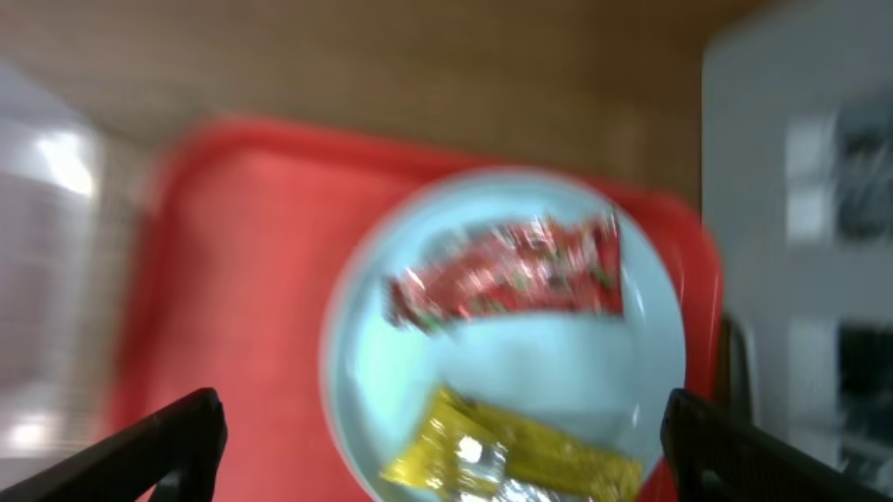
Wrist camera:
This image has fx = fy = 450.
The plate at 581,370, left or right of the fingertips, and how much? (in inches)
2.9 inches right or so.

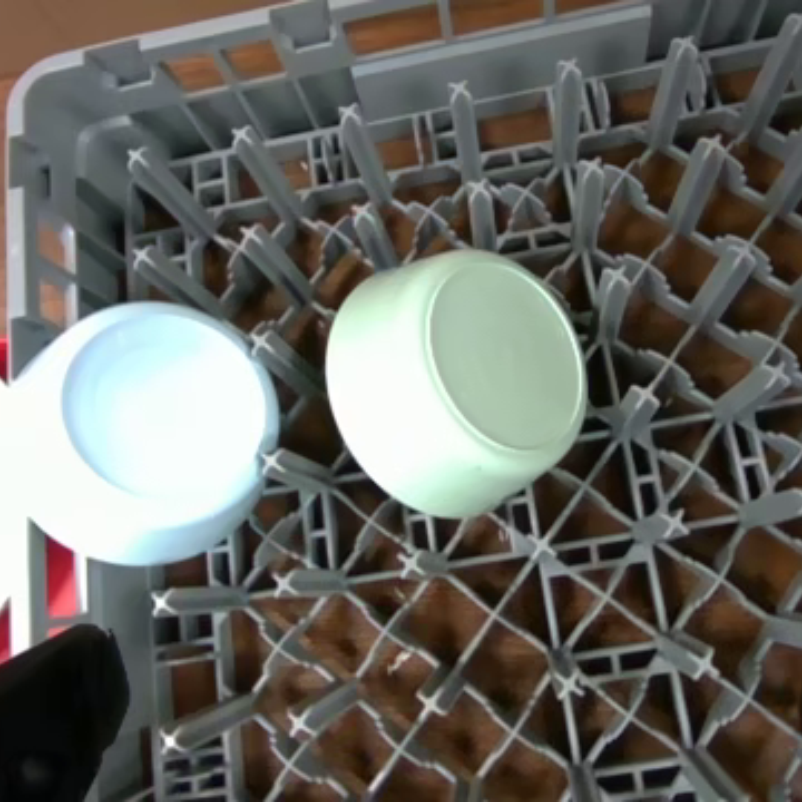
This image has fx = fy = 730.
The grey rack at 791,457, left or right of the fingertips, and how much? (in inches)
6.4 inches right or so.

